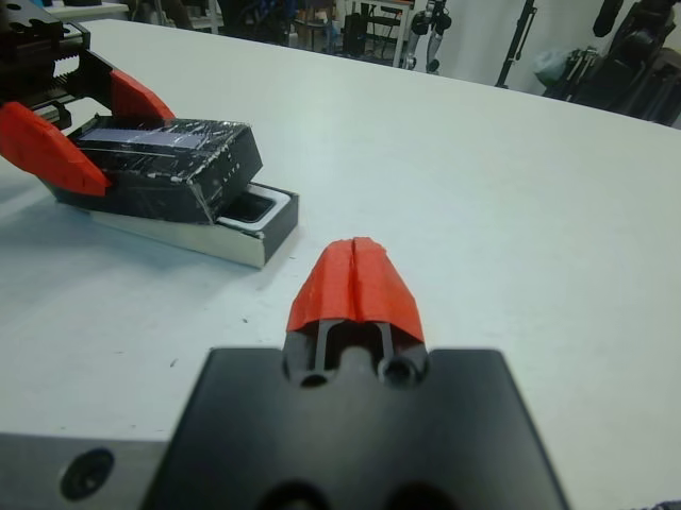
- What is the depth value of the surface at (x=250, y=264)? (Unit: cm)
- Maybe 16.5 cm.
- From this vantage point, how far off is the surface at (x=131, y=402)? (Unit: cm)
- Looks like 10.9 cm.
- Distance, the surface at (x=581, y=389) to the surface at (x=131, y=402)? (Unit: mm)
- Around 179 mm, point to point.
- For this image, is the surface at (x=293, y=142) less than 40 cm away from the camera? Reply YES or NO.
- YES.
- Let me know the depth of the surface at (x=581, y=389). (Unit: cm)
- Roughly 13.7 cm from the viewpoint.
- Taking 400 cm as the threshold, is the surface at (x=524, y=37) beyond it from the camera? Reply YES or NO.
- NO.
